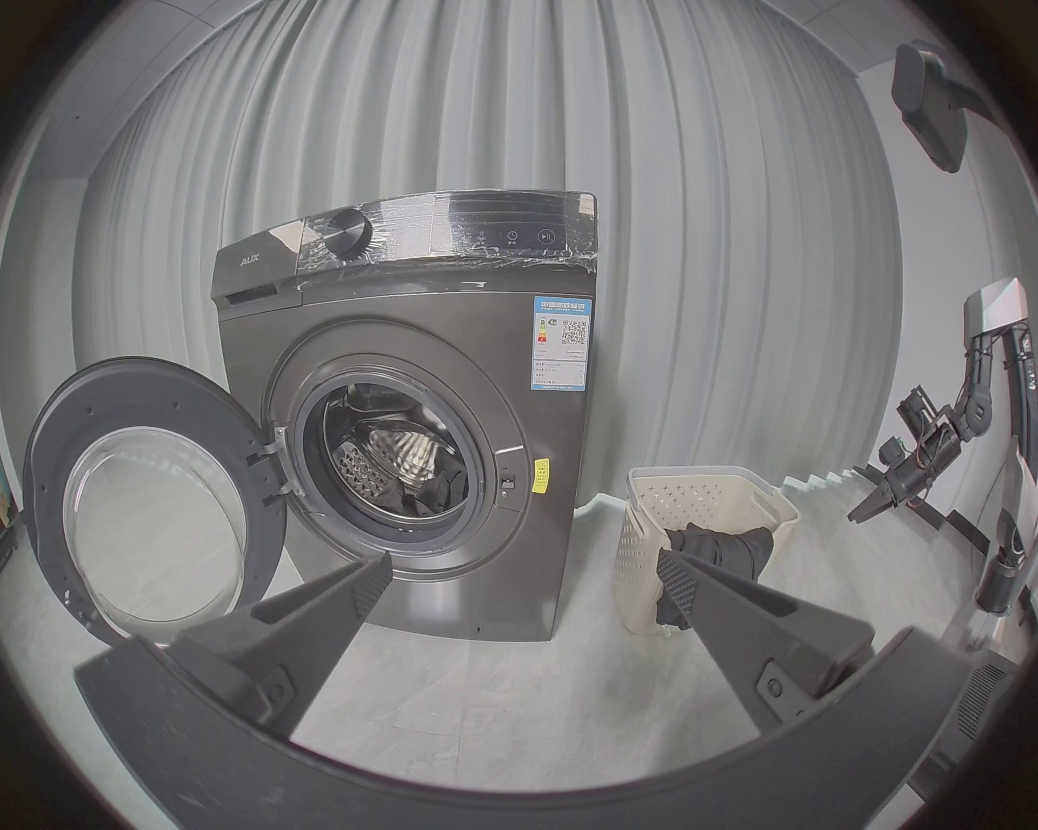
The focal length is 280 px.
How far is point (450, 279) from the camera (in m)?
0.296
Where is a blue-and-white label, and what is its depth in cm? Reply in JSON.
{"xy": [563, 342], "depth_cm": 32.1}
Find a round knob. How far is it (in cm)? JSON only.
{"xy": [350, 231], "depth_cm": 26.2}
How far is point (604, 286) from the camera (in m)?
0.771
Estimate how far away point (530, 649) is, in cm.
53.0
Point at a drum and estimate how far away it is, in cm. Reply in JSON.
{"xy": [399, 460], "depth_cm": 71.0}
